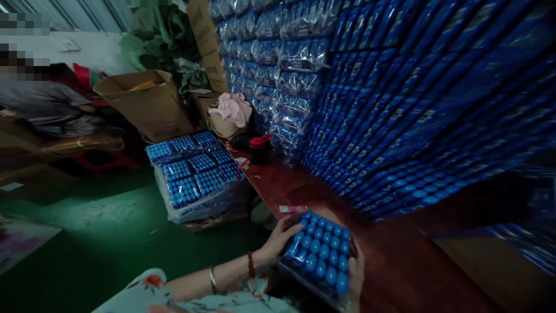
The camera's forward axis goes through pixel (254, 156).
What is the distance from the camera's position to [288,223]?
0.41m

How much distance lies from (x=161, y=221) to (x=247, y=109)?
117.8cm

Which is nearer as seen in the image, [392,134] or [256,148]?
[392,134]

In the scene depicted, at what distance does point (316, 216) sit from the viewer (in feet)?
1.24

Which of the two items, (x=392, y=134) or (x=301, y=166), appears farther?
(x=301, y=166)

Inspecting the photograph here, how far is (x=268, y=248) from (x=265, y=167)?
37.1cm

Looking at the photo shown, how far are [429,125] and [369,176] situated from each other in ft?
0.61

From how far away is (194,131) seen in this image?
3.292ft

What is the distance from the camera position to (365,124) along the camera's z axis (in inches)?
12.43

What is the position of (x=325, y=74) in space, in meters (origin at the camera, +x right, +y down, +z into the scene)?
(0.171, -0.261, 0.330)

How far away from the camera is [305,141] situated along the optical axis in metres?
0.53

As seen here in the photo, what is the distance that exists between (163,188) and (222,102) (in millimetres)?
636

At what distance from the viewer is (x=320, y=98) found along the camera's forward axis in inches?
14.72

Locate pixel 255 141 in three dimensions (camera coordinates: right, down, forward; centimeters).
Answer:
(0.2, -7.1, 51.7)

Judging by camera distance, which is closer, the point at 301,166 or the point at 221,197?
the point at 301,166

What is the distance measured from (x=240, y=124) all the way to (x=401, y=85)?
18.52 inches

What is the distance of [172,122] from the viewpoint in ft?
2.87

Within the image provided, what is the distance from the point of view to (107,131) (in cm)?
115.1

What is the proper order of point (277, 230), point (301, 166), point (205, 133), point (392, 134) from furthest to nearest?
point (205, 133) → point (301, 166) → point (277, 230) → point (392, 134)

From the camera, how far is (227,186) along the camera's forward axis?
0.68 m

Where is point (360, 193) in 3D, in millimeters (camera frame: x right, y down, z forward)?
(322, 152, 417)

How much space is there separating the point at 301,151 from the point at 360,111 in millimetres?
285

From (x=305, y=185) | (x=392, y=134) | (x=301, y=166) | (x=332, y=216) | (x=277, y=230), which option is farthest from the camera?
(x=301, y=166)
